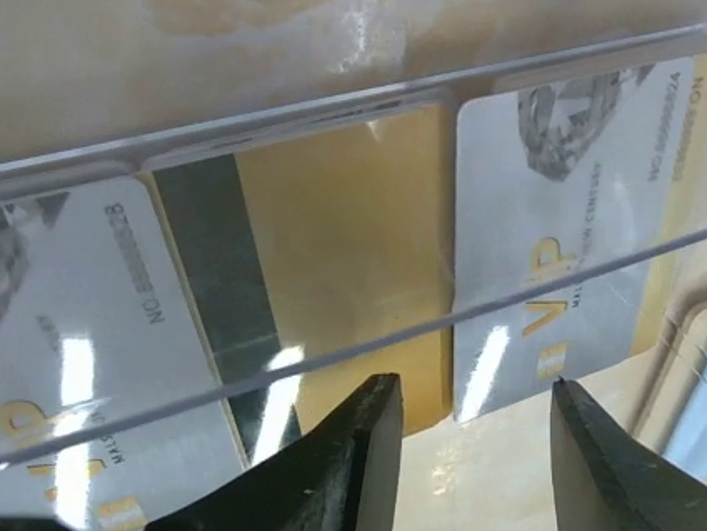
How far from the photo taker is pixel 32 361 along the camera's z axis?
13.3cm

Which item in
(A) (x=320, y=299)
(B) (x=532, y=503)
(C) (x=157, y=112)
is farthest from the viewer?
(B) (x=532, y=503)

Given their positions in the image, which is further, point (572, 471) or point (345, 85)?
point (345, 85)

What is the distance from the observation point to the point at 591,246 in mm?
160

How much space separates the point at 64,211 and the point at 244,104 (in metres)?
0.033

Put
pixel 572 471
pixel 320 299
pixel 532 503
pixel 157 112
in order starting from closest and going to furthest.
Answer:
pixel 572 471, pixel 157 112, pixel 320 299, pixel 532 503

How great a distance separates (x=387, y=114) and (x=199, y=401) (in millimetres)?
66

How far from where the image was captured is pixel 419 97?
0.438 feet

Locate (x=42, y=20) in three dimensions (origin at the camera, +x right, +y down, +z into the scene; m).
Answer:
(-0.044, -0.035, 0.113)

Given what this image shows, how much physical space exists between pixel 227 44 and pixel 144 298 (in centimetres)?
4.6

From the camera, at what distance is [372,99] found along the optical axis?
134 mm

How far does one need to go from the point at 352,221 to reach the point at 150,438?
0.197 ft

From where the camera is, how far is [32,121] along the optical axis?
12.0 centimetres

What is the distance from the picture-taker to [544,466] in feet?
0.764

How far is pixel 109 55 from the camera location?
11.8 cm

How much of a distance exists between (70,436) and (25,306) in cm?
3.0

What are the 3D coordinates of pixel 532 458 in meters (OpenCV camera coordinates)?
(0.059, 0.063, 0.227)

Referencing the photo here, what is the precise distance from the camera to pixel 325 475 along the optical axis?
0.092 m

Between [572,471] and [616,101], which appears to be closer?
[572,471]

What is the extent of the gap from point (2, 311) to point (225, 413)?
0.151 feet

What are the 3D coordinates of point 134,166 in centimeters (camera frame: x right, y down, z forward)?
(-3.5, -1.6, 12.6)

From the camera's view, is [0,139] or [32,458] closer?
[0,139]

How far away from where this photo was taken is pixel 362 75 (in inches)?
5.23
